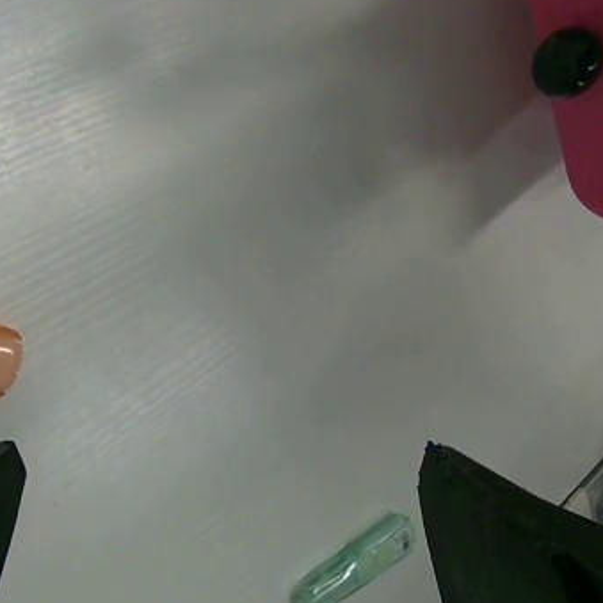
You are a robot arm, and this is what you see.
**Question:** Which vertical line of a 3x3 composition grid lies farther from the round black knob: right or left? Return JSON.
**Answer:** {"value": "left"}

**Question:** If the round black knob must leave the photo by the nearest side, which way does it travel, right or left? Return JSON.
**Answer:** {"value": "right"}

